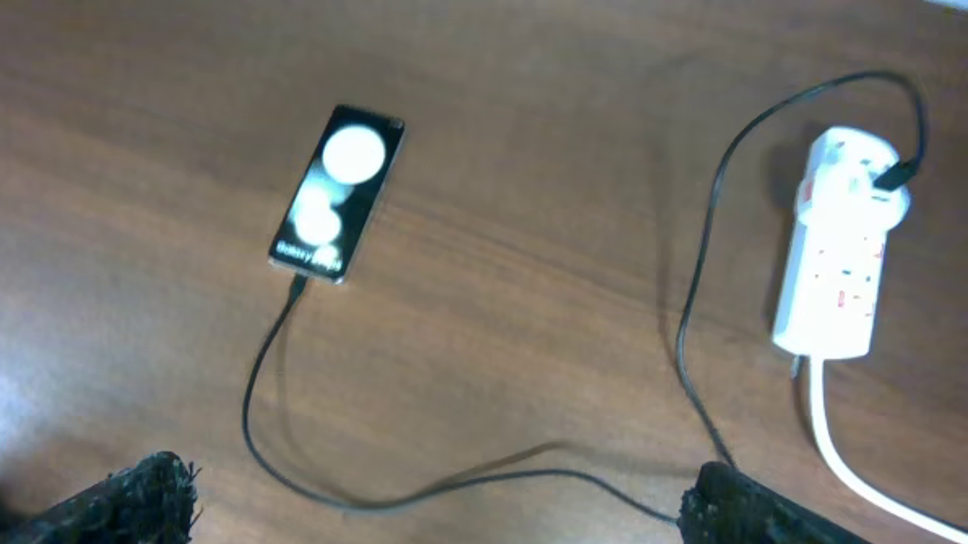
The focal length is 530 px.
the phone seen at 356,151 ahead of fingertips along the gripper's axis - 16.5 inches
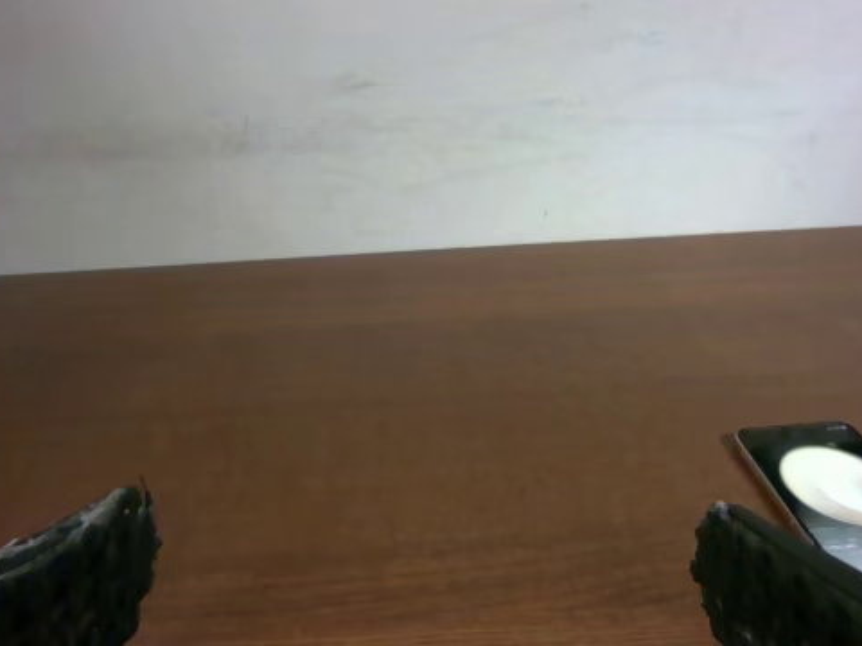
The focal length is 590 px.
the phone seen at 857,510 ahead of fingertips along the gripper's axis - 6.1 inches
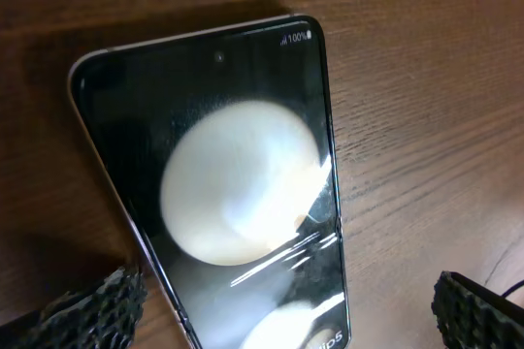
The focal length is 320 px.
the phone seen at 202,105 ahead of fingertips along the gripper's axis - 0.5 inches
